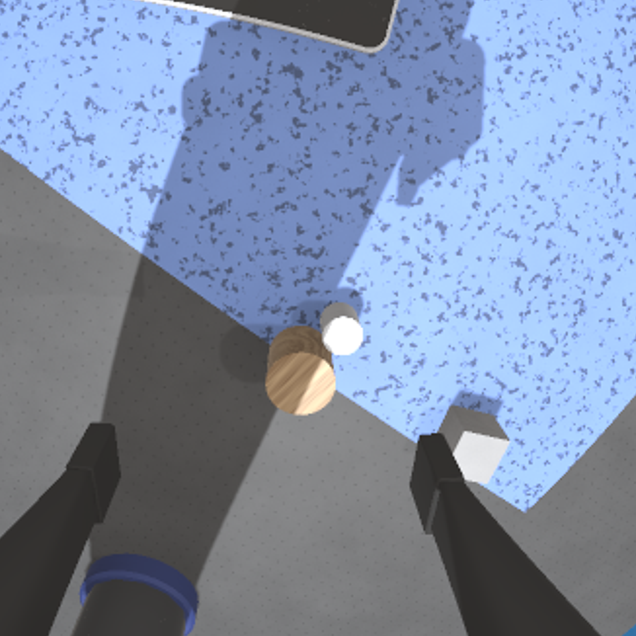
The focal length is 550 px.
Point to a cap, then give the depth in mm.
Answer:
(340, 328), 276 mm

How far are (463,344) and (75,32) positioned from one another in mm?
279

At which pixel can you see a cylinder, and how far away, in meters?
(299, 371), 0.269 meters

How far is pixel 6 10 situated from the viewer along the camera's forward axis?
23.2 cm

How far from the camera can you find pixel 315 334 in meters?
0.294

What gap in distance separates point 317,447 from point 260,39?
0.236 m

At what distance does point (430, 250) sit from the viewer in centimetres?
29.0

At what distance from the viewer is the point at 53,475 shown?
0.333 meters

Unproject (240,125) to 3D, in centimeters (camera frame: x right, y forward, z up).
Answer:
(-3.9, 26.3, 9.8)

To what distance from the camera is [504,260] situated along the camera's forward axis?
294mm

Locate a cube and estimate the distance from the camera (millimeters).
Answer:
(475,441), 296 millimeters

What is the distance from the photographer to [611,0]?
245 millimetres

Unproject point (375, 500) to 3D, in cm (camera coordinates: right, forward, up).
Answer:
(3.9, 34.7, -12.1)

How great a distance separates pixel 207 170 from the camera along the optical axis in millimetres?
270

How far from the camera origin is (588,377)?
1.060 feet
